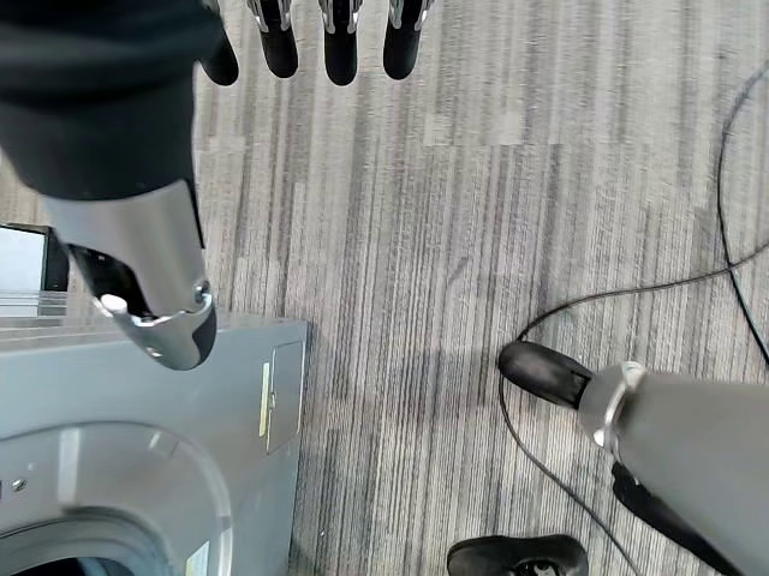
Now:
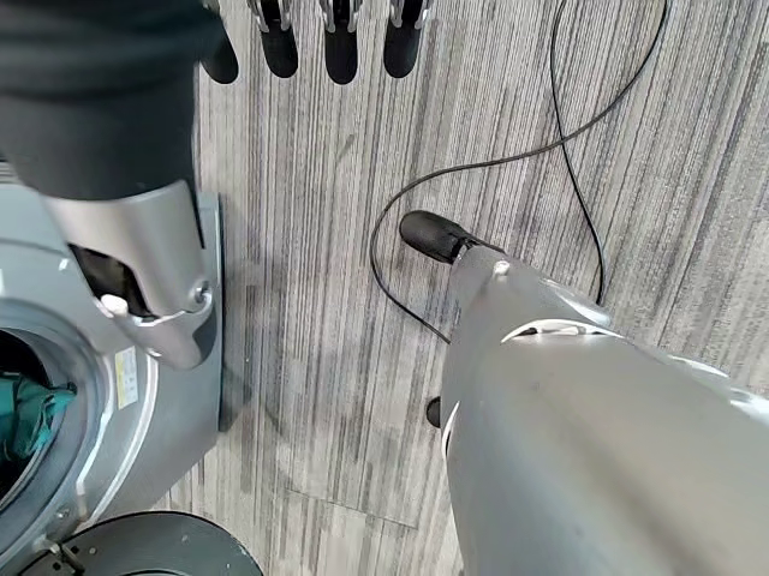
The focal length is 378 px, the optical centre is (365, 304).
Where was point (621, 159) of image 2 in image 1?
out of view
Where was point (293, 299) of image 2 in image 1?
[389, 448]
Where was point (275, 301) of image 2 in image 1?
[364, 451]
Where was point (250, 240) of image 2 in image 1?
[337, 374]
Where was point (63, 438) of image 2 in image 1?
out of view
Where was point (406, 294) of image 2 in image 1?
[544, 445]
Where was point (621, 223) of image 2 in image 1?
out of view
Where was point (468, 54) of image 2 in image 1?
[598, 175]
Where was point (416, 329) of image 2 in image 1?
[561, 498]
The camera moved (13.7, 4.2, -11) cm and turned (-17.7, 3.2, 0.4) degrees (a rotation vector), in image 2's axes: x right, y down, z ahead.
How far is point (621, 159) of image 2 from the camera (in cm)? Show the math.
In image 1: out of view, so can't triangulate
Estimated depth ~ 55.7 cm
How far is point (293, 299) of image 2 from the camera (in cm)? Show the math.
In image 1: (389, 448)
Lens distortion: small
Without the rotation = (389, 448) rotated by (17.7, -3.2, -0.4) degrees = (367, 325)
Parallax in x = 367 - 293 = 74 px
Pixels from centre = 367 - 365 = 2 px
Depth = (focal length * move right - pixels from centre * move ahead) / parallax = (378 * 13.7 - 2 * (-11)) / 74 = (5178.6 - (-22)) / 74 = 5200.6 / 74 = 70.3 cm
